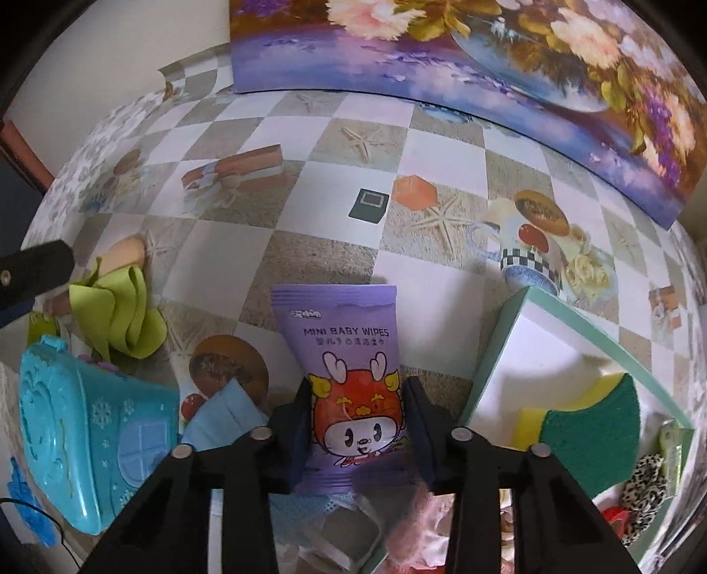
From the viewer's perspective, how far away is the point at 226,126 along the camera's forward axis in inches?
7.71

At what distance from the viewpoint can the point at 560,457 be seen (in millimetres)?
90

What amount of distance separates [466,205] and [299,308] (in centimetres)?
13.0

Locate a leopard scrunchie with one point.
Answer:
(645, 481)

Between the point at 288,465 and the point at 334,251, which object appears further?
the point at 334,251

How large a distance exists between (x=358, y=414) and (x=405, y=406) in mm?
19

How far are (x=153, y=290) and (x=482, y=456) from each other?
0.670 feet

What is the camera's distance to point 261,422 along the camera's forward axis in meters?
0.11

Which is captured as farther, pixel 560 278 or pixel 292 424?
pixel 560 278

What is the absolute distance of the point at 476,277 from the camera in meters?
0.15

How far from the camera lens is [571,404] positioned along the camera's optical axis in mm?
123

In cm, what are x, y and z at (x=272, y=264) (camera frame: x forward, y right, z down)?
(15.2, -5.0, -2.7)

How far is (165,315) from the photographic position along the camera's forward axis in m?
0.14

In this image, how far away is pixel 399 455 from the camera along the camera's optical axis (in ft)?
0.32

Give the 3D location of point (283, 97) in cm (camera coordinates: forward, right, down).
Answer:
(20.6, -7.6, -21.7)

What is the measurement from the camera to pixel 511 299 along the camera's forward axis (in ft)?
0.43

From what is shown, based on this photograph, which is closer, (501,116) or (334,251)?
(334,251)

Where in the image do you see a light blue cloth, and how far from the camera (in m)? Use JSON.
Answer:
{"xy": [226, 415], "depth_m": 0.108}

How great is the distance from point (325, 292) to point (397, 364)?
43 millimetres
